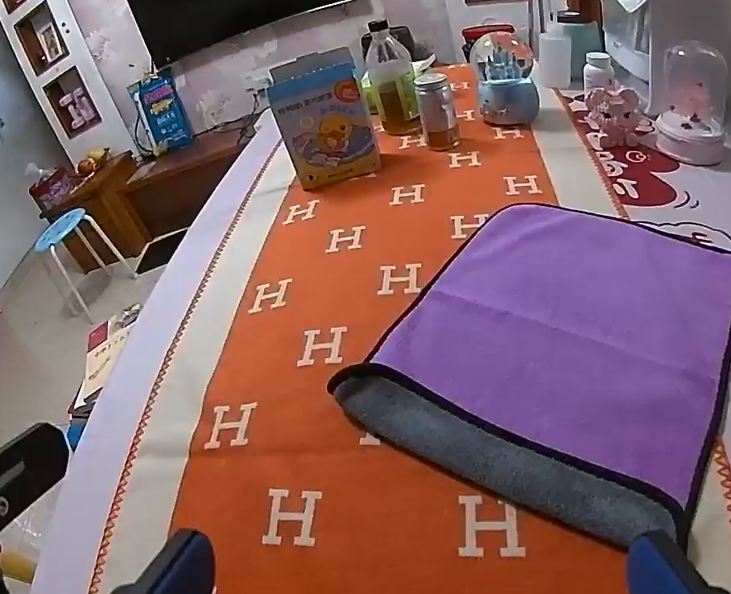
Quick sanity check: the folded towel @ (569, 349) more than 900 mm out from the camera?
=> no
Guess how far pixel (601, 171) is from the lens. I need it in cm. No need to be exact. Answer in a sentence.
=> The estimated depth of pixel (601, 171) from the camera is 59 cm.
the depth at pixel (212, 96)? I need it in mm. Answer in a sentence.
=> Pixel (212, 96) is at a depth of 2445 mm.
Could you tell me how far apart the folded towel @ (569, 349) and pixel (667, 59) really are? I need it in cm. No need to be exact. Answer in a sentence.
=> Taking depth into account, the folded towel @ (569, 349) and pixel (667, 59) are 47 cm apart.
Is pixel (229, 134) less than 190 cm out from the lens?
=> no
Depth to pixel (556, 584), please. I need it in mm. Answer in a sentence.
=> Relative to the camera, pixel (556, 584) sits at a depth of 253 mm.
